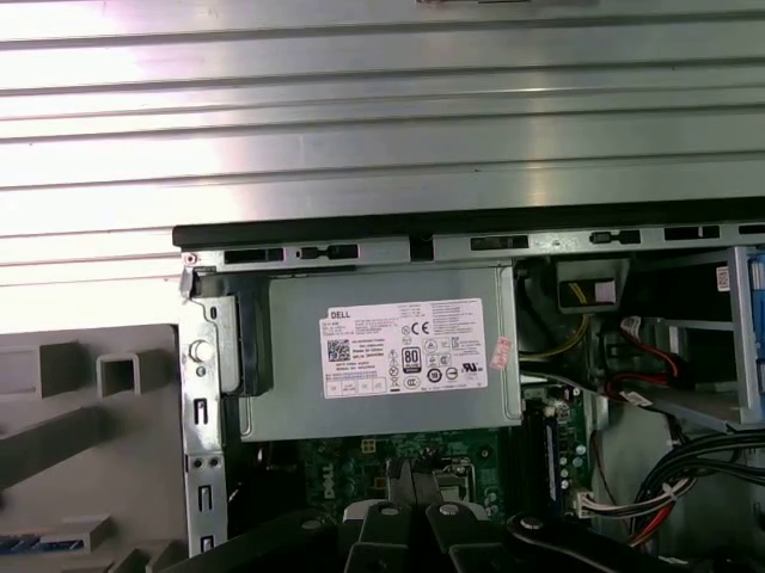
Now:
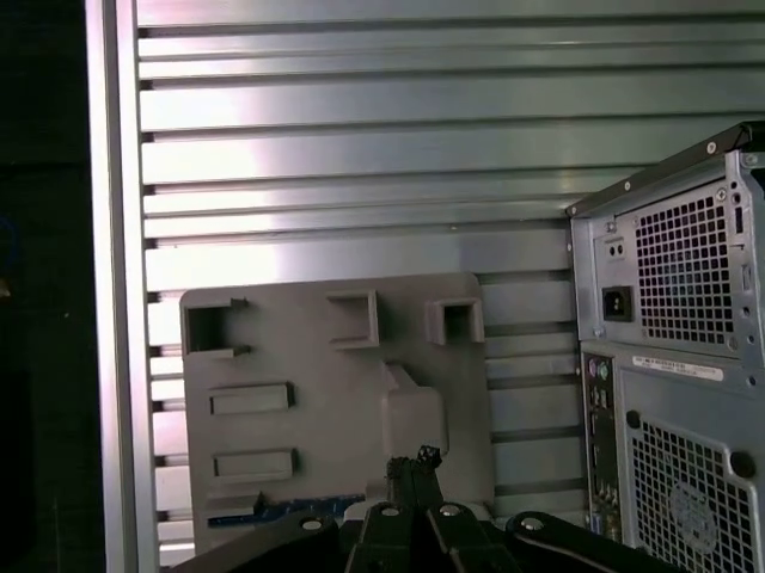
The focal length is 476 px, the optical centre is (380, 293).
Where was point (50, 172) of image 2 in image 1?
out of view
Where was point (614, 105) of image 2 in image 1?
[315, 160]
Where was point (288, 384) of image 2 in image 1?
out of view
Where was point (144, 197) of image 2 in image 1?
out of view
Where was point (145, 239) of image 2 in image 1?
out of view
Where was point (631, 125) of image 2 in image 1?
[332, 180]
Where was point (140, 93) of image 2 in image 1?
out of view
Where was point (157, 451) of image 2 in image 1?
out of view
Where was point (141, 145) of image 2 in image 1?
out of view
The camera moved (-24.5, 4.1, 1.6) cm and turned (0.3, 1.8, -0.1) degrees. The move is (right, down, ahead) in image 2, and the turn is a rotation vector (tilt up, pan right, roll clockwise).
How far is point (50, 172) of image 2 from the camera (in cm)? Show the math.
Same point in image 1: out of view, so can't triangulate
Depth: about 112.1 cm
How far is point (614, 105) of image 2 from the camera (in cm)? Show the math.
Same point in image 1: (315, 160)
Lens distortion: small
Corrected for the turn = (315, 160) rotated by (-0.3, -1.8, 0.1) degrees = (300, 162)
Shift in x = 300 - 614 = -314 px
Pixels from centre = 300 - 380 = -80 px
Depth = (focal length * move right - pixels from centre * move ahead) / shift = (476 * (-24.5) - (-80) * 1.6) / (-314) = (-11662 - (-128)) / (-314) = -11534 / (-314) = 36.7 cm
